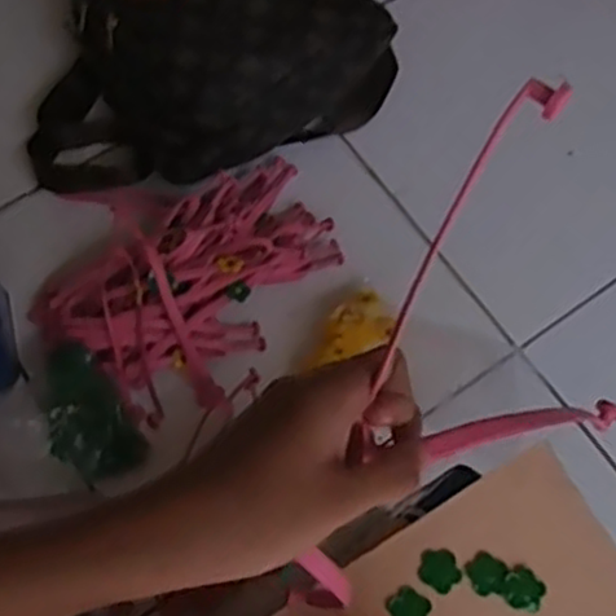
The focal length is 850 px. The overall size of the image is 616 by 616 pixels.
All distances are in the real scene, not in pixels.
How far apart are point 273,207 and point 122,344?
20.3 centimetres

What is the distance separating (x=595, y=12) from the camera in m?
0.928

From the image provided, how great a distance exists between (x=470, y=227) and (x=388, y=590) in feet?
1.416

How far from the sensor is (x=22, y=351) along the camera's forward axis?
735 mm

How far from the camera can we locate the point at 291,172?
2.758 ft

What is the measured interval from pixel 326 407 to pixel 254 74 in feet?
1.627

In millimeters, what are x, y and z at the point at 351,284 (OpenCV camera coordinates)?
(40, -23, 805)

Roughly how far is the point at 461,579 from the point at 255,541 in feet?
0.823

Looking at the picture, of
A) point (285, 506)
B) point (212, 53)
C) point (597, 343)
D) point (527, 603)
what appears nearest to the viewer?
point (285, 506)

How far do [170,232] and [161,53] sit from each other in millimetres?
158

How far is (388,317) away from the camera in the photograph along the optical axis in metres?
0.791

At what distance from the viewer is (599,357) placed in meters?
0.825

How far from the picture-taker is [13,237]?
789 millimetres

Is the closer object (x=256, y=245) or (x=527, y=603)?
(x=527, y=603)

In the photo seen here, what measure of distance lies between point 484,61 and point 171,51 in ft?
1.141

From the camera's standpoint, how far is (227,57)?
28.55 inches

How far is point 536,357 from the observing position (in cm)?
80.7

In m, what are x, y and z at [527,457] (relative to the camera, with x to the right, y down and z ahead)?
(0.129, 0.088, 0.523)

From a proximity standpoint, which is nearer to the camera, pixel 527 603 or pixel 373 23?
pixel 527 603

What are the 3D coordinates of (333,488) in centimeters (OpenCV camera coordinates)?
(0.8, 6.1, 29.5)

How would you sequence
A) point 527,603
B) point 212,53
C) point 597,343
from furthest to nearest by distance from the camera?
point 597,343, point 212,53, point 527,603

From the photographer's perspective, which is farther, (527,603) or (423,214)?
(423,214)

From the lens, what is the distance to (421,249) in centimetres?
83.3
